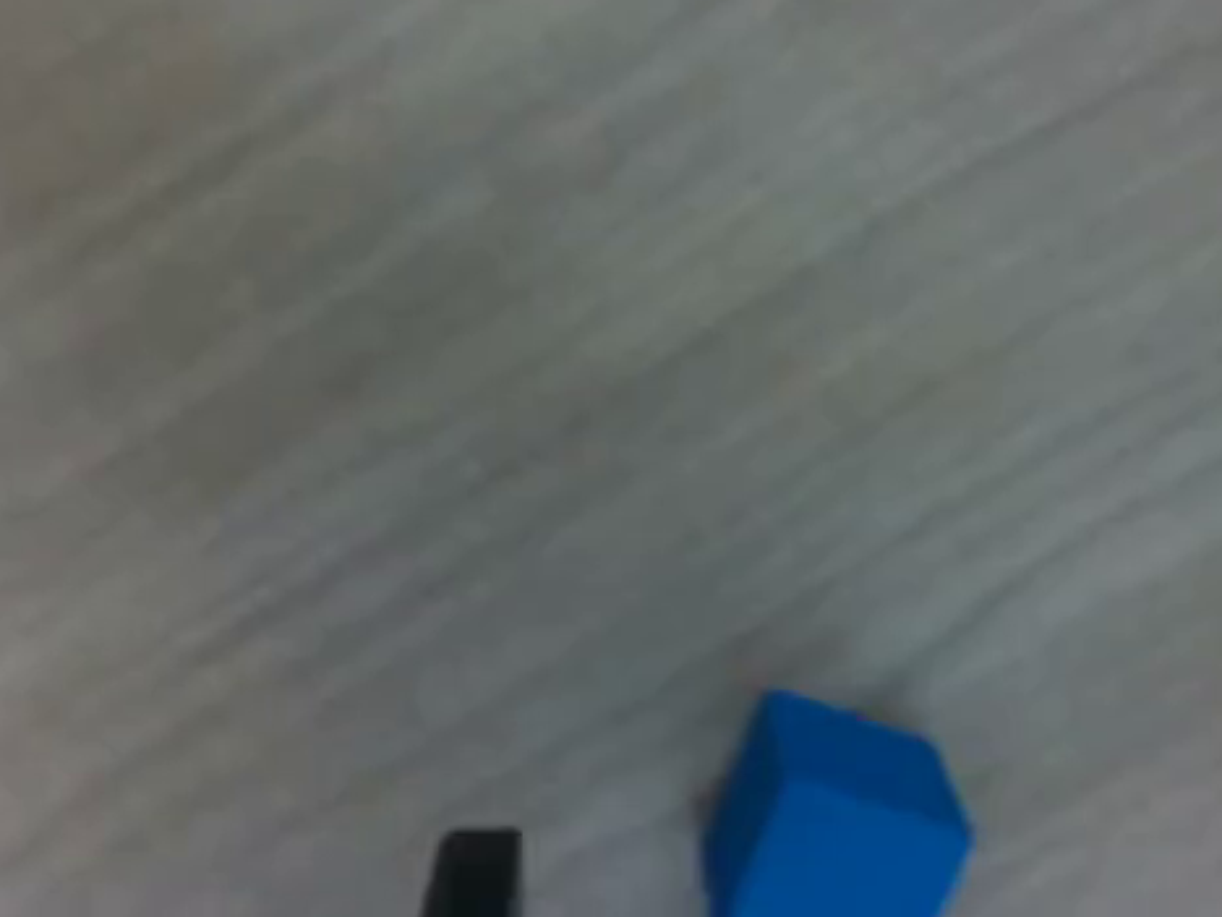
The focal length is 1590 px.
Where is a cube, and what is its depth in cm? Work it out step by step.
Pixel: (842, 834)
Opposite edges: (718, 801), (951, 886)
Size in pixels = sqrt((951 - 718)**2 + (886 - 801)**2) = 248 px
Real size ~ 3.3 cm
Distance from the camera = focal length * real size / size in pixels = 1590 * 3.3 / 248 = 21.2 cm
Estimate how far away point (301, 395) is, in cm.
20.6
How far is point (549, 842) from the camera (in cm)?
22.1
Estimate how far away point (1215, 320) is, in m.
0.210
